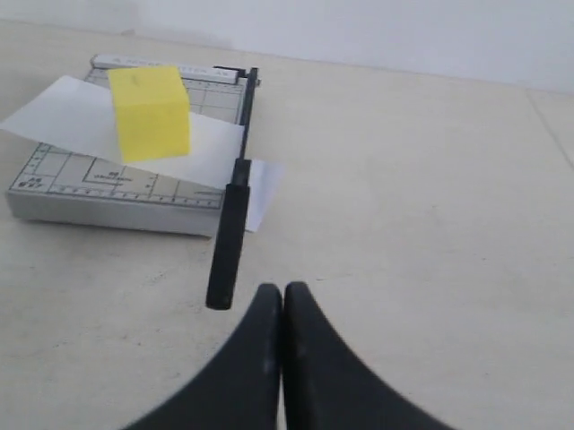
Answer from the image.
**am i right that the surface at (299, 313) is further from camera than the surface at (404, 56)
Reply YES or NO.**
NO

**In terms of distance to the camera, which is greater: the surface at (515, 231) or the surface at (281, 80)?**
That would be the surface at (281, 80).

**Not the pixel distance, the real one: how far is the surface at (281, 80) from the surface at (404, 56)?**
Around 18.3 centimeters.

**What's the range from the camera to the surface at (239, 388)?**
About 7.0 centimeters.

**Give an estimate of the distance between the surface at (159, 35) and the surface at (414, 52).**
Best guess: 36.4 centimeters.

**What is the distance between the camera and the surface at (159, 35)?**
The surface at (159, 35) sits about 63.8 centimeters away.

